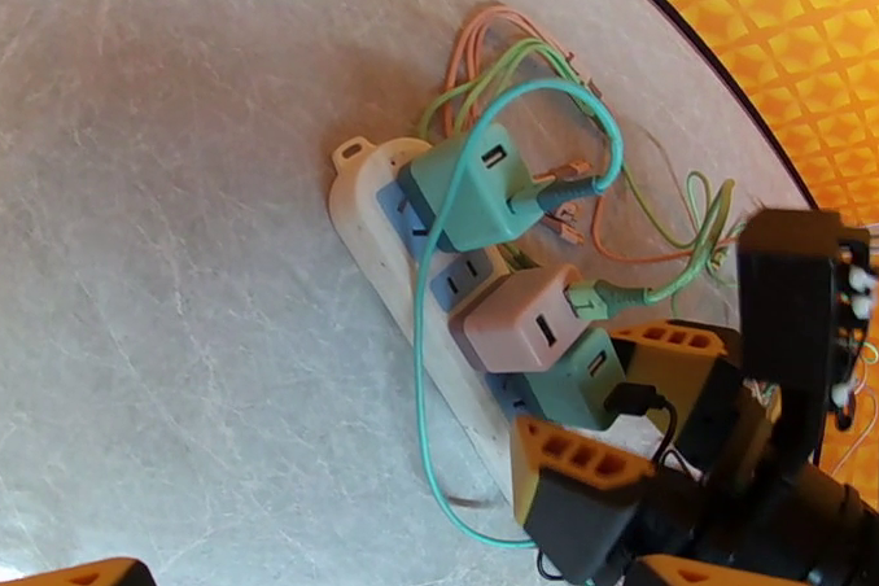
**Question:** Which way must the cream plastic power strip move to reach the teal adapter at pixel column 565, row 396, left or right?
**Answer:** Right.

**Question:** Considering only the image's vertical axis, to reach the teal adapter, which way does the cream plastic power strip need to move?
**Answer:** Down.

